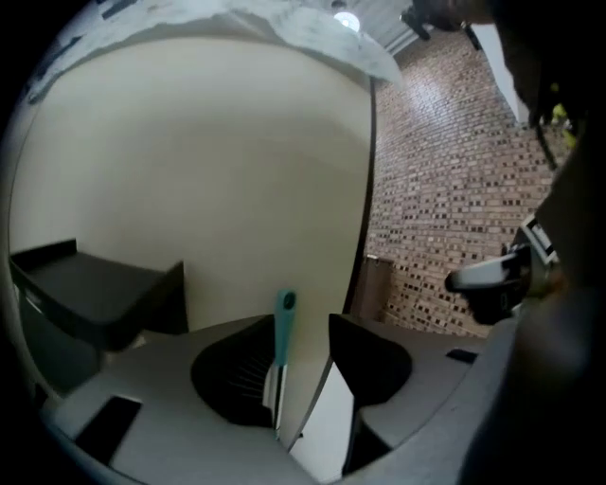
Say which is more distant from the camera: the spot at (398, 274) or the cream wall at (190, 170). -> The spot at (398, 274)
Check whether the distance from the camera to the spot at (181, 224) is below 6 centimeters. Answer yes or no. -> No
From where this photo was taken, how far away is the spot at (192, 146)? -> 11.4 centimeters
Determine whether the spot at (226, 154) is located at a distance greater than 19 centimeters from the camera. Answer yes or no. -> No
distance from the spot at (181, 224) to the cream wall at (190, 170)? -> 5.8 centimeters
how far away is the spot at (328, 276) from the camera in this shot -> 19.5 centimeters
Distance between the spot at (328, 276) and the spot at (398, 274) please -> 178.1 centimeters
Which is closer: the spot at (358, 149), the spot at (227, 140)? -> The spot at (227, 140)
